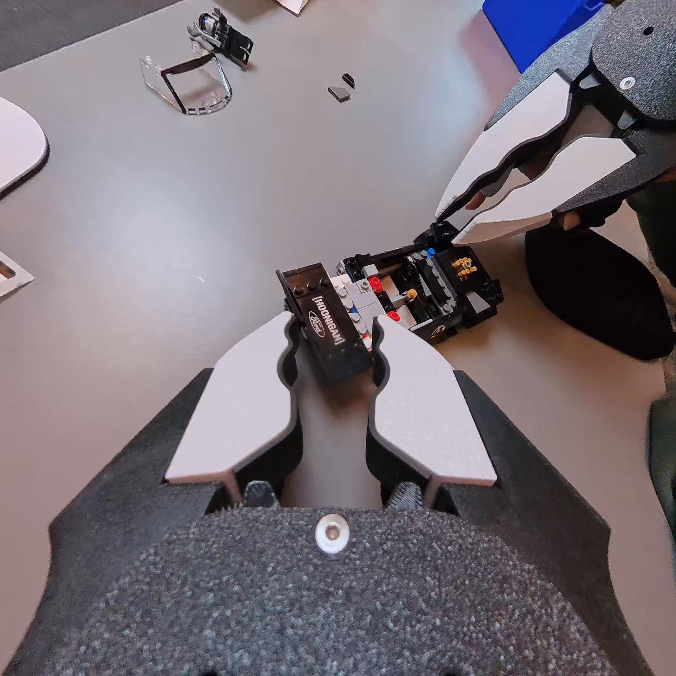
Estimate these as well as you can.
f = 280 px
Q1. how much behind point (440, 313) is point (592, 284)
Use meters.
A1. around 0.084 m

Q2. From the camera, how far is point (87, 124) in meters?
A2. around 0.167 m

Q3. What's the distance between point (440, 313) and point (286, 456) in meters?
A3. around 0.146 m

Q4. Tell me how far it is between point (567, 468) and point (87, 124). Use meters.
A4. around 0.386 m

